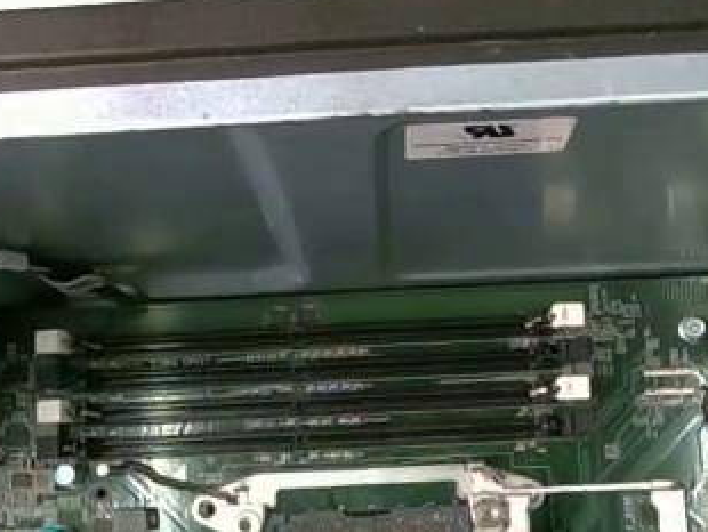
From where the picture was taken, the surface at (590, 439) is about twenty-six centimetres away.
The estimated distance from the surface at (231, 311) to the surface at (501, 90) is sixteen centimetres.
The estimated depth of the surface at (238, 432) from the camera is twenty-seven centimetres.
